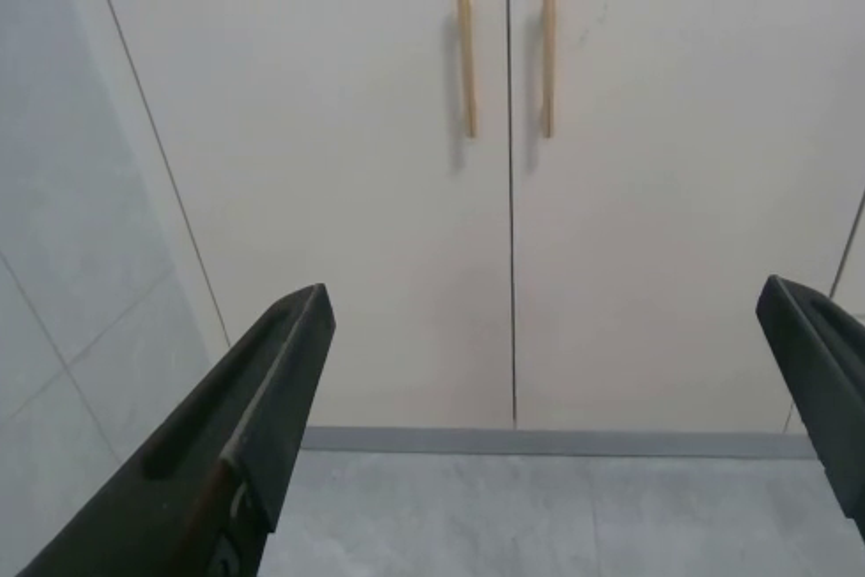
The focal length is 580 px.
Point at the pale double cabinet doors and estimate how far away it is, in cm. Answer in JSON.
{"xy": [685, 211], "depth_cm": 68.5}
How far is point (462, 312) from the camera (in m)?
0.780
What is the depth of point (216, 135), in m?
0.641
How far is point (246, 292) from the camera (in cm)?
76.5
